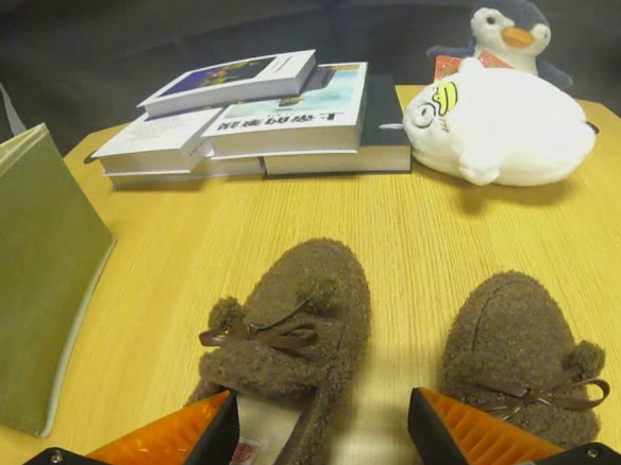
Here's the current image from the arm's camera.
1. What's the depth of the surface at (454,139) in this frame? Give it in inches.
Roughly 11.2 inches.
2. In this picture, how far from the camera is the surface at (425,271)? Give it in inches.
Roughly 10.2 inches.
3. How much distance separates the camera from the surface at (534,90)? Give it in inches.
Roughly 10.1 inches.
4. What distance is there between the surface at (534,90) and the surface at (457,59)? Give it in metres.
Roughly 0.135 metres.
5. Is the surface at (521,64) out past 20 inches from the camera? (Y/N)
N.
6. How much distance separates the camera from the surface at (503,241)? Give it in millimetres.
Roughly 265 millimetres.
